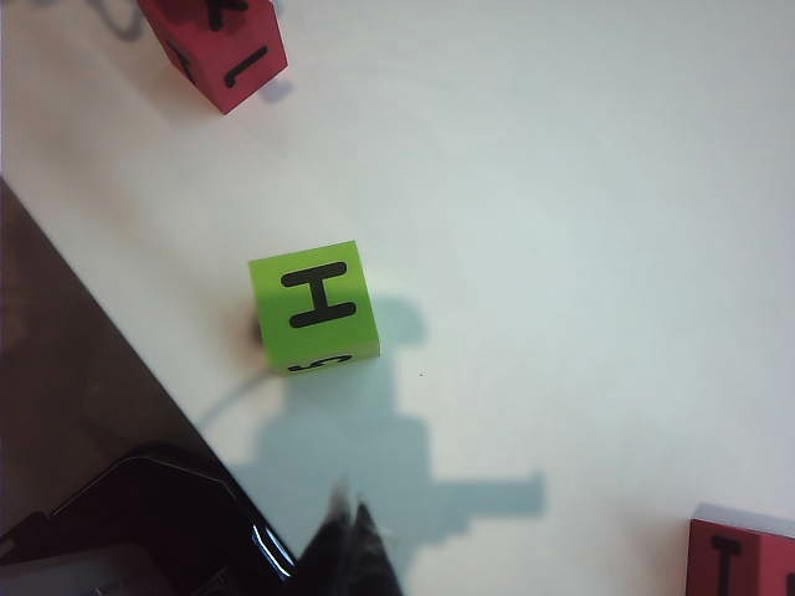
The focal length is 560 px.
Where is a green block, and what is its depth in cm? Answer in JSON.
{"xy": [313, 298], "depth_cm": 25.8}
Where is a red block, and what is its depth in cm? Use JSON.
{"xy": [230, 61], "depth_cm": 30.3}
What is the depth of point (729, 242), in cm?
32.8
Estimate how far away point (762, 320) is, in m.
0.317
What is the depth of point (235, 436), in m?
0.288
